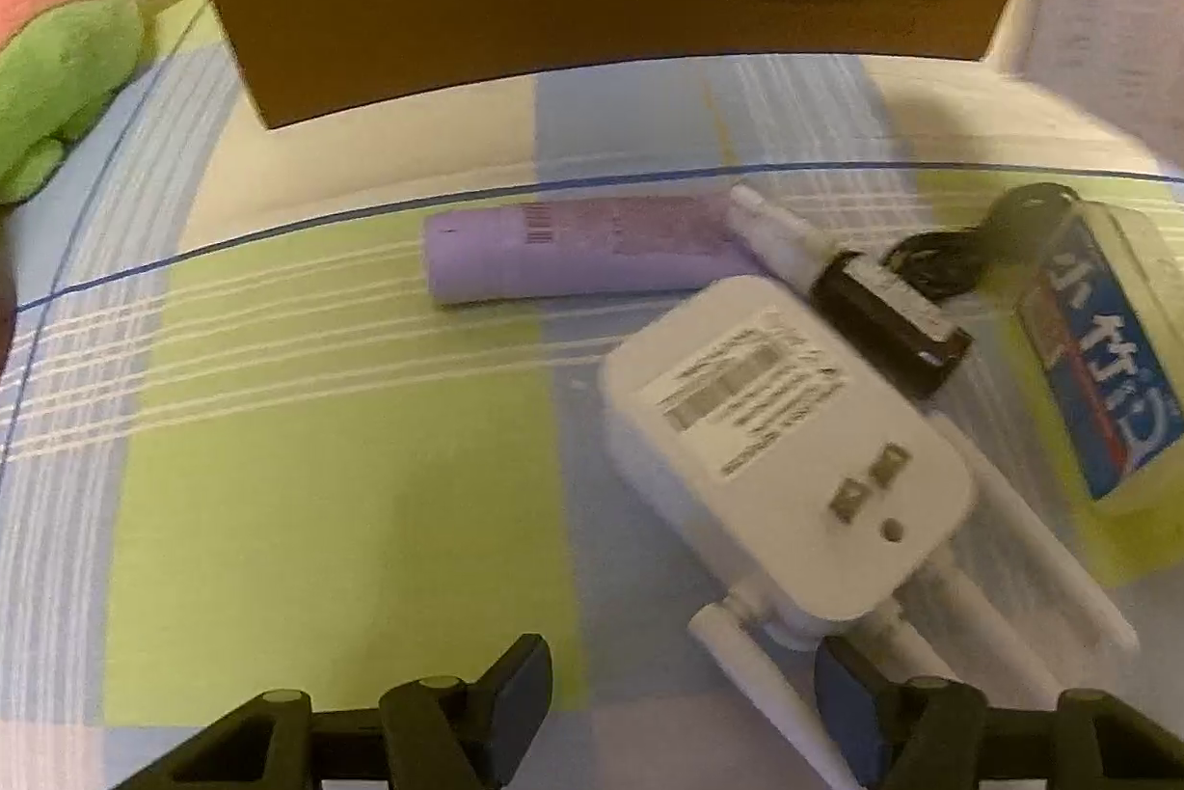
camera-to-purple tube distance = 20.1 centimeters
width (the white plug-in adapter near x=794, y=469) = 5.9 centimeters
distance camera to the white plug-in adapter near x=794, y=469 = 15.4 centimeters
